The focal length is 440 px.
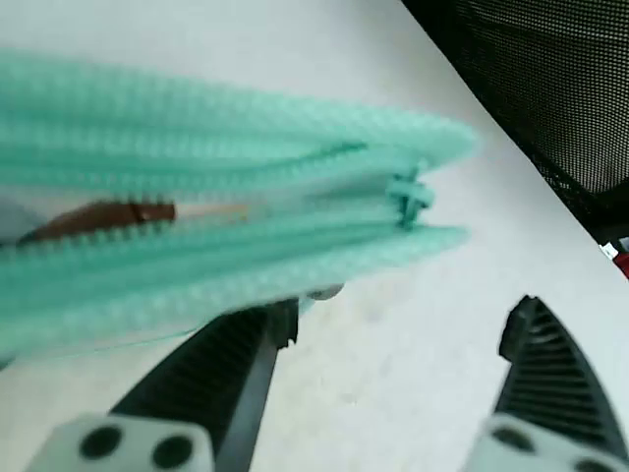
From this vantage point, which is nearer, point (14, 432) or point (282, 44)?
point (14, 432)

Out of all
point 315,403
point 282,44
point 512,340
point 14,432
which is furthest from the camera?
point 282,44

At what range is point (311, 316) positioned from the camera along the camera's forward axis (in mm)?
278

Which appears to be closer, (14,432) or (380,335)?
(14,432)

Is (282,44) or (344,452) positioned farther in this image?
(282,44)

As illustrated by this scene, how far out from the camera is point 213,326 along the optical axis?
4.46 inches

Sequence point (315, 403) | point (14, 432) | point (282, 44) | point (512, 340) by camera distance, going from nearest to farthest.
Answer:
point (512, 340) < point (14, 432) < point (315, 403) < point (282, 44)

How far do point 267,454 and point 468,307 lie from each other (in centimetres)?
17.5

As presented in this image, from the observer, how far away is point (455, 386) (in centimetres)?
29.9

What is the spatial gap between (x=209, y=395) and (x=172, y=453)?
0.059 feet

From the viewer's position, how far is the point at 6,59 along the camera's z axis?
0.262m

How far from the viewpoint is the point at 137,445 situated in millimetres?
72

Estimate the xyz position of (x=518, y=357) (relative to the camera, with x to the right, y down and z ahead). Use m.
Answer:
(0.045, 0.028, 0.105)

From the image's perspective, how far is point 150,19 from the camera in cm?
31.1

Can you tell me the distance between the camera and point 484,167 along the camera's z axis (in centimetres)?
39.1

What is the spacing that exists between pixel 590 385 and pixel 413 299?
219mm

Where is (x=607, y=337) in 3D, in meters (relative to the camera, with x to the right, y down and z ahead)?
(0.236, 0.085, 0.372)

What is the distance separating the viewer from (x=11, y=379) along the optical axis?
0.680 feet

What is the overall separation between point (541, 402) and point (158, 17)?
33.4cm

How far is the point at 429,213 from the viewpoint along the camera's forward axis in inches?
13.62

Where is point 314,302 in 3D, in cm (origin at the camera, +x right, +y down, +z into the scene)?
(-0.7, 4.2, 28.2)

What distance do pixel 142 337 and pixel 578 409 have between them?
0.210 m

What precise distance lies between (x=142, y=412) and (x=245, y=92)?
274 mm
